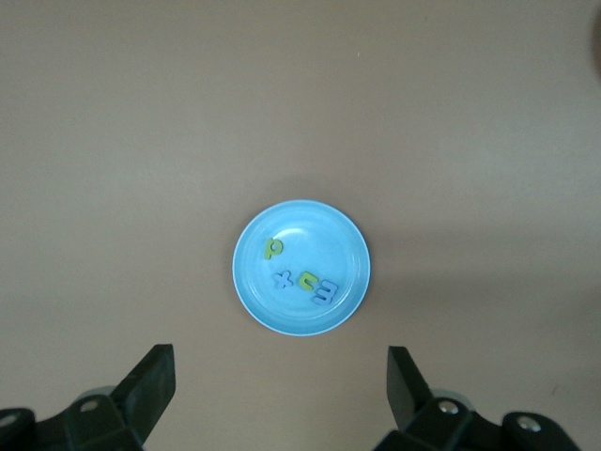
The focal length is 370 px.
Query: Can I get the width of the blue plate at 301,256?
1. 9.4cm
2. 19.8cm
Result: 2. 19.8cm
